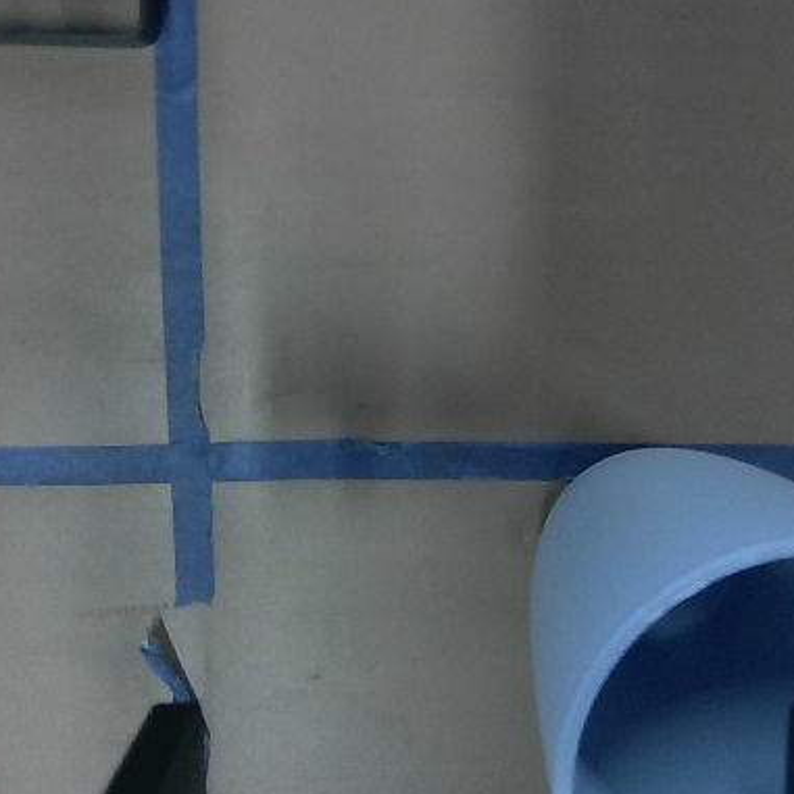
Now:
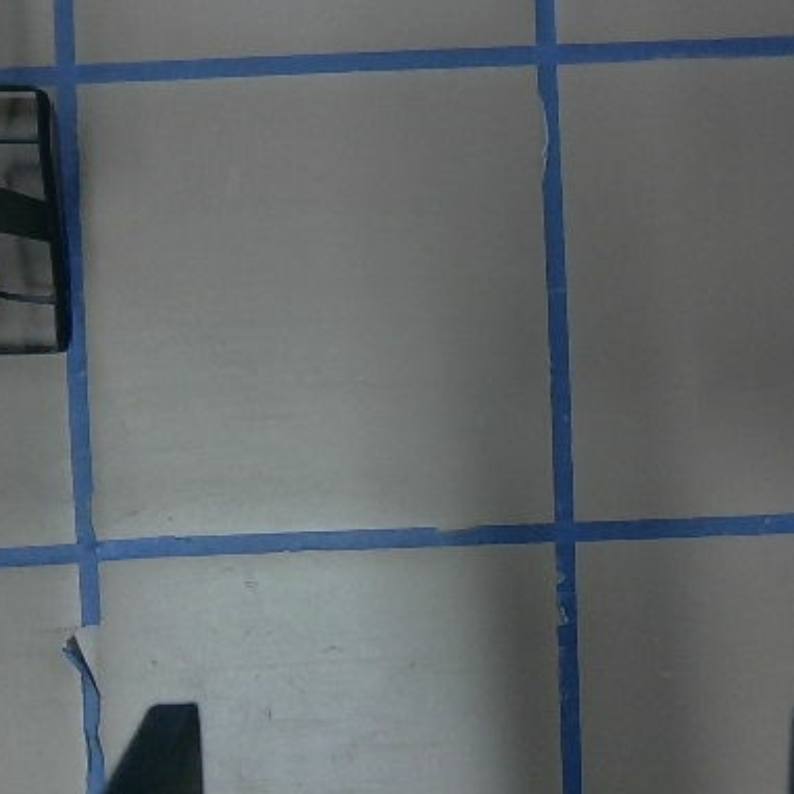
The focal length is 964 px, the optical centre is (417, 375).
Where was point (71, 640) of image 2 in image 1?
[157, 631]
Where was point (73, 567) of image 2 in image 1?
[163, 492]
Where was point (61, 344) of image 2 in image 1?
[146, 30]
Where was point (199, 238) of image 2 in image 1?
out of view
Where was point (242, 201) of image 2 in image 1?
out of view
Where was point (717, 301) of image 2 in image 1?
out of view
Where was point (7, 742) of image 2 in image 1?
out of view
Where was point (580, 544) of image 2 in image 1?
out of view
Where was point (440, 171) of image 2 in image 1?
out of view
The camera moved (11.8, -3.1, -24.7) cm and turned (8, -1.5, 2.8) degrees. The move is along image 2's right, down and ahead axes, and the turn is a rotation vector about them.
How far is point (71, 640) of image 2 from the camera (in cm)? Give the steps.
Match in image 1: (157, 631)
Lens distortion: small
Without the rotation = (157, 631) rotated by (-8, 1.5, -2.8) degrees = (188, 792)
Parallax in y = 792 − 640 = 152 px
Pixels from centre = 792 − 375 = 417 px
Depth = (focal length × move down − pixels from centre × move ahead) ÷ parallax = (964 × (-3.1) − 417 × (-24.7)) ÷ 152 = (-2988.4 − (-10299.9)) ÷ 152 = 7311.5 ÷ 152 = 48.1 cm
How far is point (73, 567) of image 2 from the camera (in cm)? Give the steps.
Match in image 1: (163, 492)
Lens distortion: small
Without the rotation = (163, 492) rotated by (-8, 1.5, -2.8) degrees = (193, 643)
Parallax in x = 193 − 73 = 120 px
Pixels from centre = 193 − 417 = -224 px
Depth = (focal length × move right − pixels from centre × move ahead) ÷ parallax = (964 × 11.8 − (-224) × (-24.7)) ÷ 120 = (11375.2 − 5532.8) ÷ 120 = 5842.4 ÷ 120 = 48.7 cm
